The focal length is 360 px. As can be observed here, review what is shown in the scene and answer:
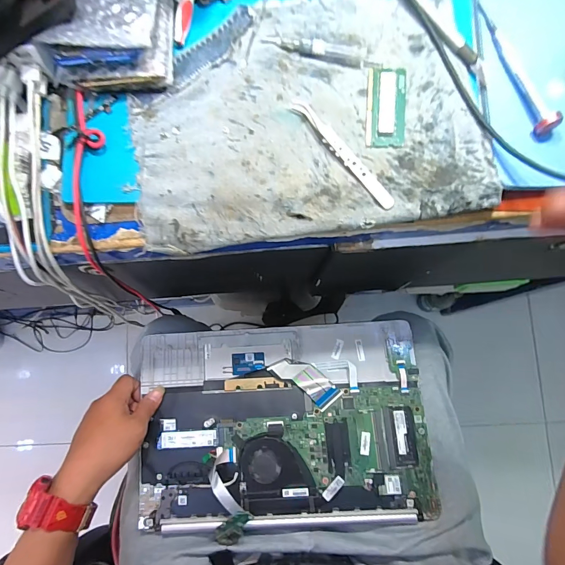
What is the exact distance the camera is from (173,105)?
12.61 inches

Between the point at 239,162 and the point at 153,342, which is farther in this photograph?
the point at 153,342

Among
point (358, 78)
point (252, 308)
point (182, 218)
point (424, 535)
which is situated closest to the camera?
point (182, 218)

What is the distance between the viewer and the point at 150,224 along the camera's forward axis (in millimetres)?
300

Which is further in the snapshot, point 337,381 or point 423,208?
point 337,381

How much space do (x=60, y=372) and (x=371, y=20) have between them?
182.5cm

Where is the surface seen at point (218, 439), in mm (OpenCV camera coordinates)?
(-79, 197, 418)

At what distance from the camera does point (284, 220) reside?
30.6 cm

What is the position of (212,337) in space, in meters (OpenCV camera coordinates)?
(-0.094, 0.076, 0.465)

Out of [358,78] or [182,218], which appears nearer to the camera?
[182,218]

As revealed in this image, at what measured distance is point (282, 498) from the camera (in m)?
0.398

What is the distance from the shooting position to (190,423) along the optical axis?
42.4 centimetres

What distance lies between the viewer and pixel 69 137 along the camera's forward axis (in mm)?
308

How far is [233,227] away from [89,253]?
127 mm

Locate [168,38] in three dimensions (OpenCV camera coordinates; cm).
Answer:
(-9.8, -20.2, 32.0)

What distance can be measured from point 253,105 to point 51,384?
5.794ft

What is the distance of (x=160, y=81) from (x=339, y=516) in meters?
0.481

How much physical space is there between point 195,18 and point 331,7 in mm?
118

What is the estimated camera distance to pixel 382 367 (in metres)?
0.463

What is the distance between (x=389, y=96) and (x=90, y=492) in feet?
1.520

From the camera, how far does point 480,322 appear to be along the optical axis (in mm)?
1023

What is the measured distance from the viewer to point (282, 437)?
16.73 inches

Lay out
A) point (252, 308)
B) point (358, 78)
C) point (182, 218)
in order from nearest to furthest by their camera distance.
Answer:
point (182, 218) < point (358, 78) < point (252, 308)
